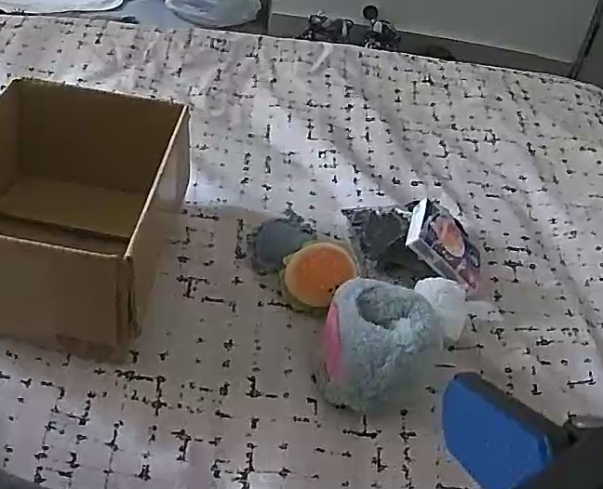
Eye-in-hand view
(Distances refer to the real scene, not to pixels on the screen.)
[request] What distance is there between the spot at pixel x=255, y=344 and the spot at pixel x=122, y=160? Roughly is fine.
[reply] around 192 millimeters
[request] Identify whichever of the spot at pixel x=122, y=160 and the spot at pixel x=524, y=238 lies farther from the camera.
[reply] the spot at pixel x=524, y=238
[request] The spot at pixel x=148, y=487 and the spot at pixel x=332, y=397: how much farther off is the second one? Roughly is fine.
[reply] around 64 millimeters
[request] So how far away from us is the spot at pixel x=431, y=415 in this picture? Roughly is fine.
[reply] around 463 millimeters
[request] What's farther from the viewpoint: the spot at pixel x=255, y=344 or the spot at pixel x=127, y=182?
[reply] the spot at pixel x=127, y=182
